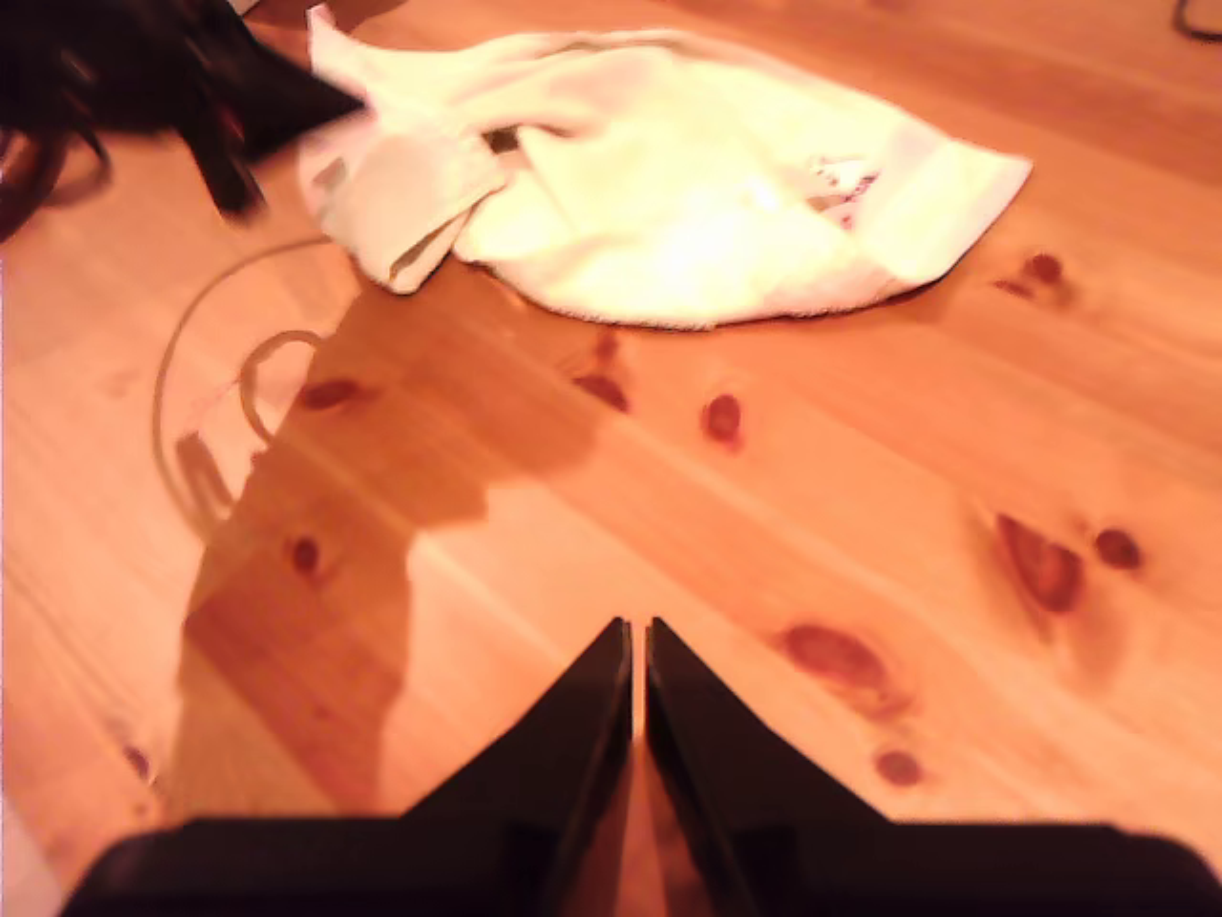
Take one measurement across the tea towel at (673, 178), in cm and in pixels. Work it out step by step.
Actual span ≈ 36.4 cm
Opposite edges: (302, 154), (1011, 201)
Span in the image = √((1011 - 302)² + (201 - 154)²) = 711 px
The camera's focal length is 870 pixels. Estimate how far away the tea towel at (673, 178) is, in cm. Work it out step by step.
Depth = focal length × actual span / span in the image = 870 × 36.4 / 711 = 44.5 cm
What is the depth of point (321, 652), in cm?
34.7
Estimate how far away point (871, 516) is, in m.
0.328
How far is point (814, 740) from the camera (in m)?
0.293
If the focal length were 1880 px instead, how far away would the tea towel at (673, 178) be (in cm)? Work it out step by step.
Depth = focal length × actual span / span in the image = 1880 × 36.4 / 711 = 96.2 cm
